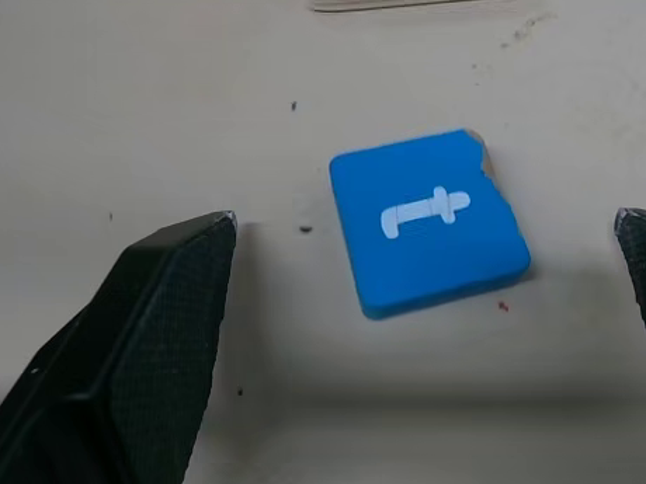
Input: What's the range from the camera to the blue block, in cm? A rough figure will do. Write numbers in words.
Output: ten centimetres
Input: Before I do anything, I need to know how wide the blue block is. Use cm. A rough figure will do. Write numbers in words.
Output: three centimetres
